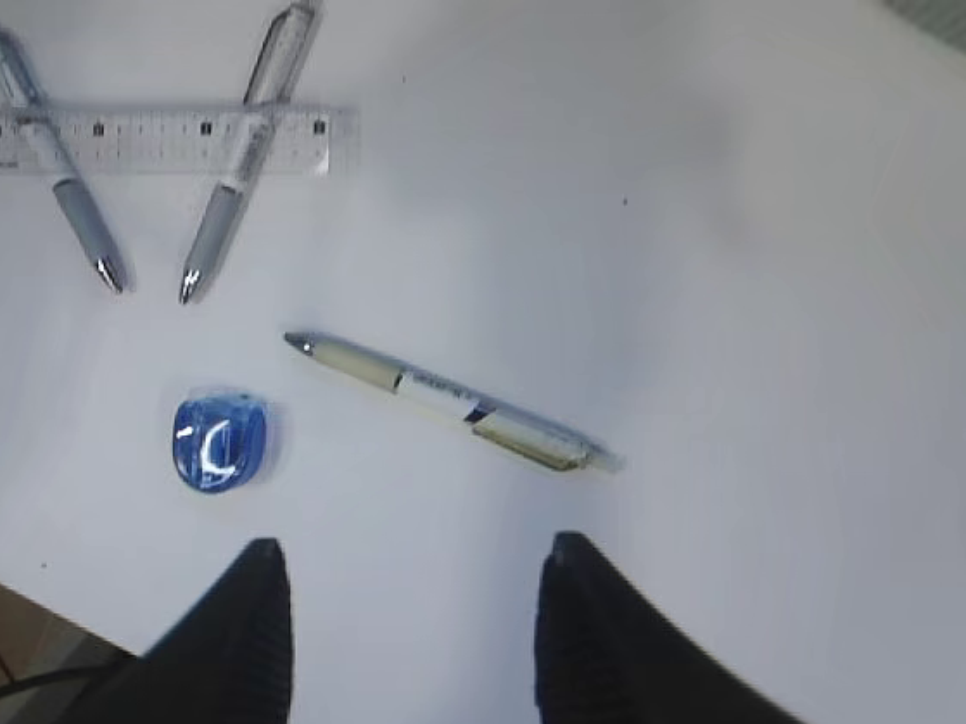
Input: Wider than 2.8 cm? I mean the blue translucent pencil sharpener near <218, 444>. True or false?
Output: true
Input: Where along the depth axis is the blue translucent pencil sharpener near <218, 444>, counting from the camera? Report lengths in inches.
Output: 14.1
